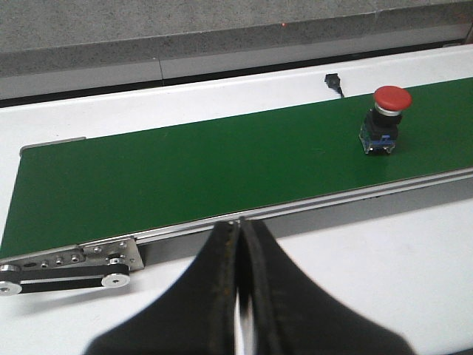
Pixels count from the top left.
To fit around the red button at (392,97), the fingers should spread 36 millimeters.
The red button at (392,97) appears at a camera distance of 374 millimeters.
